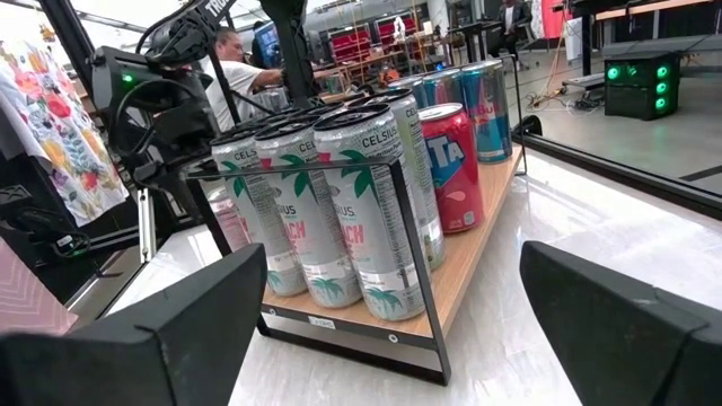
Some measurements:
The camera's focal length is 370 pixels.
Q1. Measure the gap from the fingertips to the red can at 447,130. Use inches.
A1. 9.8 in.

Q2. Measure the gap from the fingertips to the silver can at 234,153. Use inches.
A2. 8.8 in.

